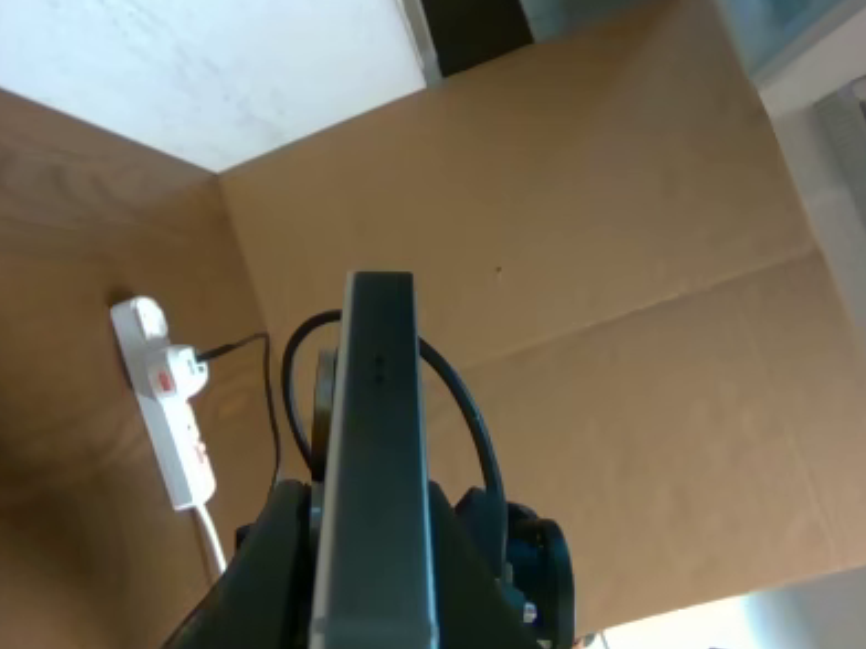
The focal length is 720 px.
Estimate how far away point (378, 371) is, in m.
0.094
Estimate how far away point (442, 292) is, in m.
1.036
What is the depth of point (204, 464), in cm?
71.4
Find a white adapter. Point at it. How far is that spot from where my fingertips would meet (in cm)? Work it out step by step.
Where the fingertips would meet: at (359, 519), depth: about 9.5 cm
White adapter: at (166, 371), depth: about 67.0 cm
Ahead = object depth - fingertip depth = 67.0 - 9.5 = 57.5 cm
Right of the fingertips: about -18.6 cm
Down from the fingertips: about 6.5 cm
Distance = sqrt(ahead^2 + right^2 + down^2) = sqrt(57.5^2 + (-18.6)^2 + 6.5^2) = 60.8 cm
